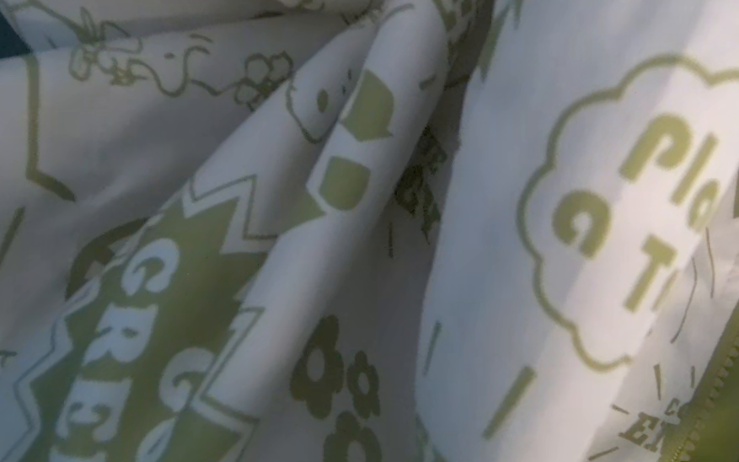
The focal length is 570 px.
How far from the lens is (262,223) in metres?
0.10

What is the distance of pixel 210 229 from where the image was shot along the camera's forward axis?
4.09 inches

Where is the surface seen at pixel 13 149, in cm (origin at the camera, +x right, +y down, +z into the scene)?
(-6.4, -1.4, 11.4)

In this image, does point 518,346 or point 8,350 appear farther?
point 8,350

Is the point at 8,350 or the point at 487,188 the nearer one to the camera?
the point at 487,188

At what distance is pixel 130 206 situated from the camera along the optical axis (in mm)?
117

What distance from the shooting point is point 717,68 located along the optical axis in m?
0.06

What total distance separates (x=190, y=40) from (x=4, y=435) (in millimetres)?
73

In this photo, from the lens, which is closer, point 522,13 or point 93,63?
point 522,13

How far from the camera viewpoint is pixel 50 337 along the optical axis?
10.8 centimetres

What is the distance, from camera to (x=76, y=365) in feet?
0.34

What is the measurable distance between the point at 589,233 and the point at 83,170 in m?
0.10

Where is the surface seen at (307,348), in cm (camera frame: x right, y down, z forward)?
(-1.0, 2.0, 10.4)

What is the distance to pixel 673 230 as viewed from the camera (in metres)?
0.06

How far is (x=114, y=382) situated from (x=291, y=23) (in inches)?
2.74

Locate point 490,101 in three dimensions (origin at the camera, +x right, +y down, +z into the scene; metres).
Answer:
(0.016, -0.015, 0.071)

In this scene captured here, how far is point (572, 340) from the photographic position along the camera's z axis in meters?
0.06

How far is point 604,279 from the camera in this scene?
0.205ft

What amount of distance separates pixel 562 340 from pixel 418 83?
0.153 ft

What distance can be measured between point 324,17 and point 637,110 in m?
0.08
